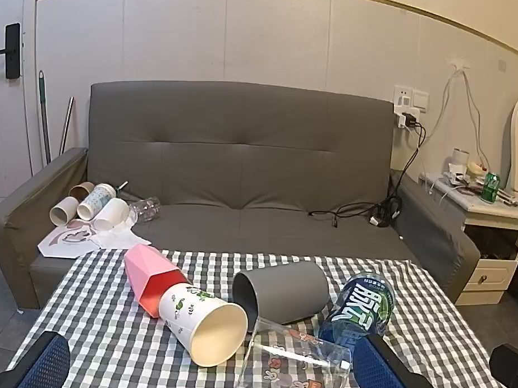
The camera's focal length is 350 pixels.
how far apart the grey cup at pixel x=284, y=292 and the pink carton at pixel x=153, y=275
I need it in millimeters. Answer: 145 mm
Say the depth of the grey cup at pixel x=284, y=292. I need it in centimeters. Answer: 36.4 cm
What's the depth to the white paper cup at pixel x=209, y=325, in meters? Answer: 0.318 m
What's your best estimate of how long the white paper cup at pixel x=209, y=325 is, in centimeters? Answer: 9.4 cm
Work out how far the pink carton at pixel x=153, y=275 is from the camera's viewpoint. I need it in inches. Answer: 14.9 in
